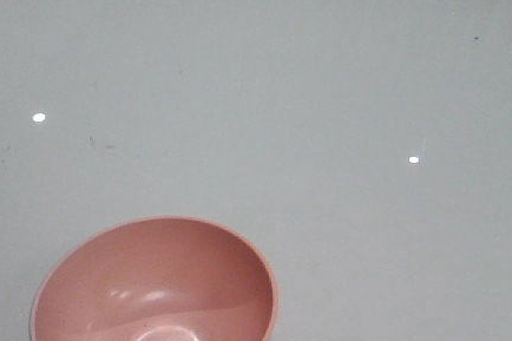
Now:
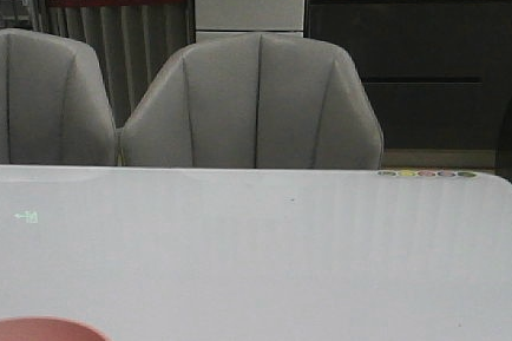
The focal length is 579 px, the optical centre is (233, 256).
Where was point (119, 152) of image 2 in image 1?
out of view
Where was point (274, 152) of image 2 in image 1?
out of view
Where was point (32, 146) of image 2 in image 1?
out of view
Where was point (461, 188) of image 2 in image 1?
out of view
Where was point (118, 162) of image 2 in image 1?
out of view
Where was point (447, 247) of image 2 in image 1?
out of view
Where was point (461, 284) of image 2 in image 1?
out of view
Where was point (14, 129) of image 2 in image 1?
out of view
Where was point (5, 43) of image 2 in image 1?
out of view
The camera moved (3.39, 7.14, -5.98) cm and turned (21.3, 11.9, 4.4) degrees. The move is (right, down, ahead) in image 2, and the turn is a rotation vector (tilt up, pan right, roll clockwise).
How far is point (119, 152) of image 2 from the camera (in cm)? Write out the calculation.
Match in image 1: out of view, so can't triangulate
Depth by eye ≈ 107.5 cm
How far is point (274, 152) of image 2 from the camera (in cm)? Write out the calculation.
Match in image 1: out of view, so can't triangulate
Depth by eye ≈ 113.9 cm
